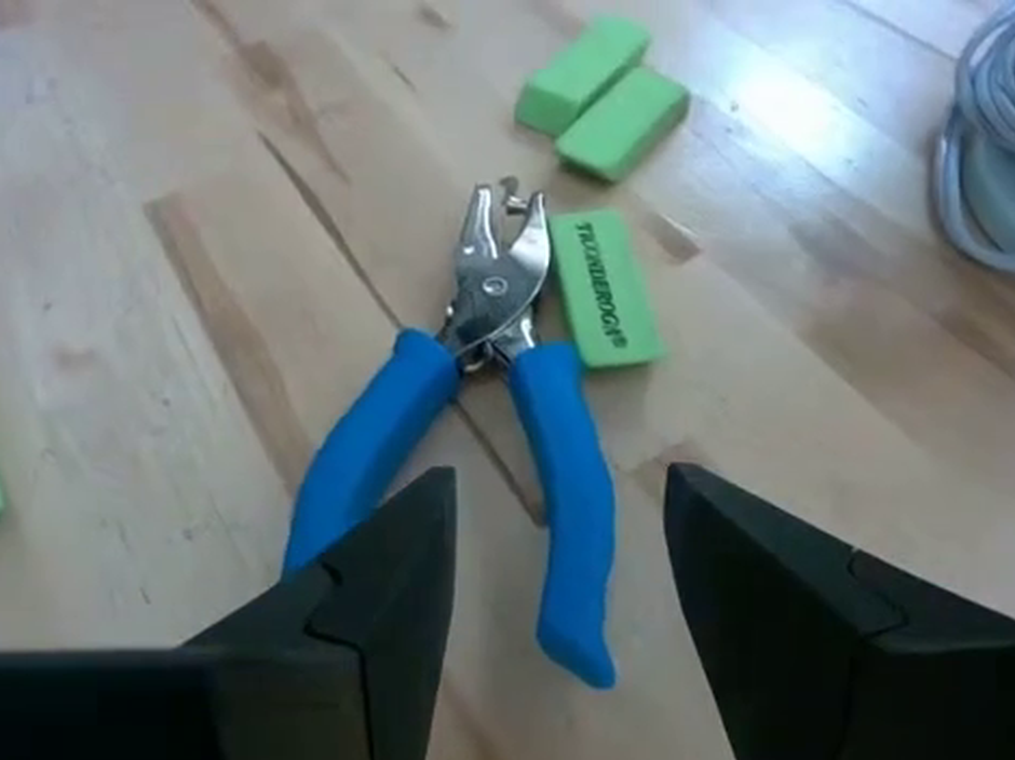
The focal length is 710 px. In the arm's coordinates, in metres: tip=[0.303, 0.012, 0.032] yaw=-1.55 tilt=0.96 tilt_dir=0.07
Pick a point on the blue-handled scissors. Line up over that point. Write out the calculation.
Blue-handled scissors: pixel (562, 465)
Spot straight below the gripper: (573, 565)
Error right in the image ≈ -0.002 m
Error up in the image ≈ 0.022 m
Image right, in the arm's axes = (cos(yaw), sin(yaw)) = (cos(-1.55), sin(-1.55)) = (0.021, -1.000)
Image up, in the arm's axes = (-sin(yaw), cos(yaw)) = (1.000, 0.021)
Move = error right × image right + error up × image up = -0.002 × (0.021, -1.000) + 0.022 × (1.000, 0.021) = (0.022, 0.002) m
New position = tip + move = (0.303, 0.012) + (0.022, 0.002) = (0.325, 0.014) m
Distance to move = √(0.022² + 0.002²) = 0.022 m
Lined up before the move (within 0.02 m)? 0.022 ≥ 0.02, so no
